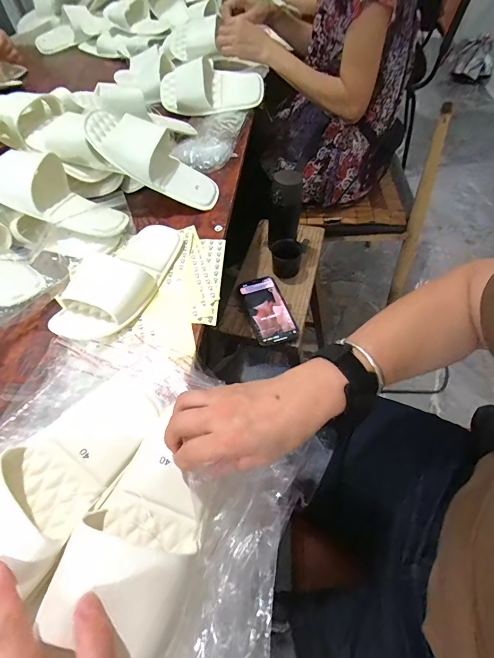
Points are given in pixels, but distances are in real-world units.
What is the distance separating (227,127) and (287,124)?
38.9 cm

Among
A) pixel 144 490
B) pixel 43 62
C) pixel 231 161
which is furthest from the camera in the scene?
pixel 43 62

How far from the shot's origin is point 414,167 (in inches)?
80.97

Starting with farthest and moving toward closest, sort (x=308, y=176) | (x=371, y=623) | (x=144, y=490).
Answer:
1. (x=308, y=176)
2. (x=371, y=623)
3. (x=144, y=490)

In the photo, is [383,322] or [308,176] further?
[308,176]

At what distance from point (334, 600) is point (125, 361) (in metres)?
0.371

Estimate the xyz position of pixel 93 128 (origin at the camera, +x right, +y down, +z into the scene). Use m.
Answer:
(-0.245, -0.321, 0.578)

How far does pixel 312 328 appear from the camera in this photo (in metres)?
1.130

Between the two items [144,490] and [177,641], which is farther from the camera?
[144,490]

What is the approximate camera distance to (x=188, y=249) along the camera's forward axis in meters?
0.563

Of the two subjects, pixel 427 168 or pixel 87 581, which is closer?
pixel 87 581

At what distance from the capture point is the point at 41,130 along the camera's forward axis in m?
0.619

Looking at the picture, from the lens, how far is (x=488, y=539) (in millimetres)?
264

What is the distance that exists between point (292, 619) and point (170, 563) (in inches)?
8.90

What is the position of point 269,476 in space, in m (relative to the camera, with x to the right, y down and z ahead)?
(0.024, 0.158, 0.385)

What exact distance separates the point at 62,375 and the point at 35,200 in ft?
1.024

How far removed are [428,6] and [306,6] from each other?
60.0 centimetres

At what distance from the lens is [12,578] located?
0.253 m

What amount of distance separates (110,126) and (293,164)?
507 millimetres

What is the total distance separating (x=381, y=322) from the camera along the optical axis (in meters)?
0.362

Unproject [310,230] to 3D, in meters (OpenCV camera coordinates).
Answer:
(0.150, -0.234, 0.858)

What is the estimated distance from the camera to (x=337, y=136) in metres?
0.890

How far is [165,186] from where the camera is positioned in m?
0.606
